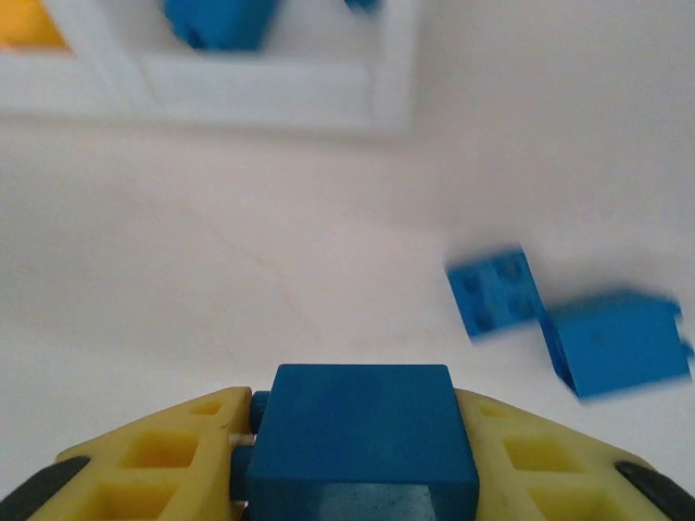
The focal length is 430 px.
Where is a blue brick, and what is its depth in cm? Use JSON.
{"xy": [361, 442], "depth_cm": 6.6}
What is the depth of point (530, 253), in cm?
18.7
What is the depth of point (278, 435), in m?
0.07
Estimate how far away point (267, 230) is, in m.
0.21
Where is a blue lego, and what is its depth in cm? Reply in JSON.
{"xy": [495, 293], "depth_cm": 17.2}
